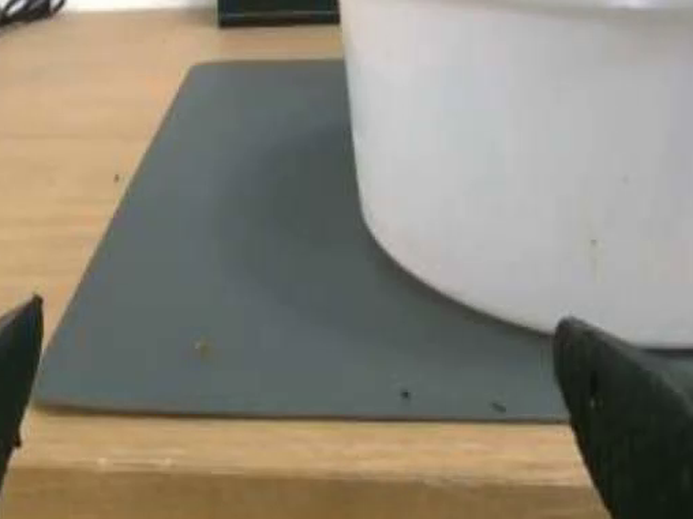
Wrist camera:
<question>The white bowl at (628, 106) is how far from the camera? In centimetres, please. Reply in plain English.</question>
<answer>The white bowl at (628, 106) sits about 21 cm away.</answer>
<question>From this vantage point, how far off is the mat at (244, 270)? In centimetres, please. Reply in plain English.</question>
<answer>Looks like 28 cm.</answer>
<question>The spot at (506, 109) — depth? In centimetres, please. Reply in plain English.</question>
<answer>About 21 cm from the camera.</answer>
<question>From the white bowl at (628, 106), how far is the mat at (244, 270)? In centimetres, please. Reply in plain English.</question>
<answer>I get 15 cm.</answer>
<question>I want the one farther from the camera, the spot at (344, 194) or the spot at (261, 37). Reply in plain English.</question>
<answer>The spot at (261, 37) is the farther one.</answer>
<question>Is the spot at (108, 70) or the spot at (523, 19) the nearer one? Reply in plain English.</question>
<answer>The spot at (523, 19).</answer>
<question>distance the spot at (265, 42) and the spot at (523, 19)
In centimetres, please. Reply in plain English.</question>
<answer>About 45 cm apart.</answer>
